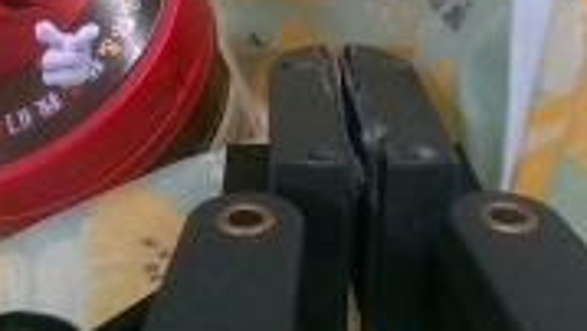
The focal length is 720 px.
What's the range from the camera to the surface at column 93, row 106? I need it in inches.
approx. 4.0 in

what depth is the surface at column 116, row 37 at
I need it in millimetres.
approx. 105 mm

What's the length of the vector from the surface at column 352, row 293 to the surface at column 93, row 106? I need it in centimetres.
approx. 4.5 cm

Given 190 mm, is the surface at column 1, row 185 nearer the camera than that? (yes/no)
yes

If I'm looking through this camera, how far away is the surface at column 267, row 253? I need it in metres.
approx. 0.065 m

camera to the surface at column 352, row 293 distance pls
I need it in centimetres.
approx. 8.7 cm

